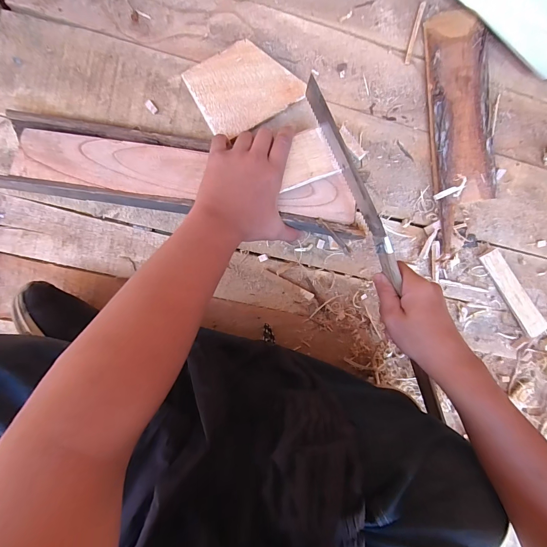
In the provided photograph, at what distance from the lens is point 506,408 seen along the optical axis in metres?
0.288

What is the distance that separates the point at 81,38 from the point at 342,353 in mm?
534

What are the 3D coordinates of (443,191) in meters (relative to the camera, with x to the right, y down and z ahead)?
(0.232, -0.112, 0.425)

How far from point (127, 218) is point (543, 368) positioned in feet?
2.178

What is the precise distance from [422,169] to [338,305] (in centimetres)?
22.6

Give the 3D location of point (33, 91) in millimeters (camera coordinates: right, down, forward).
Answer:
(-290, -220, 375)

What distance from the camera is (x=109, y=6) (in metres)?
0.374

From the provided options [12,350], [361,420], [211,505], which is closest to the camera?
[12,350]

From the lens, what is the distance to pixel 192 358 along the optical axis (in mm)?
306

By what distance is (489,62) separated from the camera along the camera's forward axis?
0.417 metres

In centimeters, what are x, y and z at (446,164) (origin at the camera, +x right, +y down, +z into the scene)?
(23.5, -14.9, 42.1)

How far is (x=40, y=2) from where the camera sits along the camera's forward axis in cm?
36.5

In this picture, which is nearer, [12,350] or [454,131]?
[12,350]

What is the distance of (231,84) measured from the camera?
1.263ft

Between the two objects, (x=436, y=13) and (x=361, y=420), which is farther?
(x=436, y=13)

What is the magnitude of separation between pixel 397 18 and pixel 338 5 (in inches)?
3.15

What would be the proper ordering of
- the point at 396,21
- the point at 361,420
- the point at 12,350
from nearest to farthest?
the point at 12,350, the point at 361,420, the point at 396,21

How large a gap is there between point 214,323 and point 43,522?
0.316 meters

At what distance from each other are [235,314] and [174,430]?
0.191 m

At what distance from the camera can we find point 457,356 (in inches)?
11.73

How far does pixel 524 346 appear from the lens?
1.601ft

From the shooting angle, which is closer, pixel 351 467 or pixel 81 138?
pixel 351 467

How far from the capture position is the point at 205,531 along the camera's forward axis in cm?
28.3
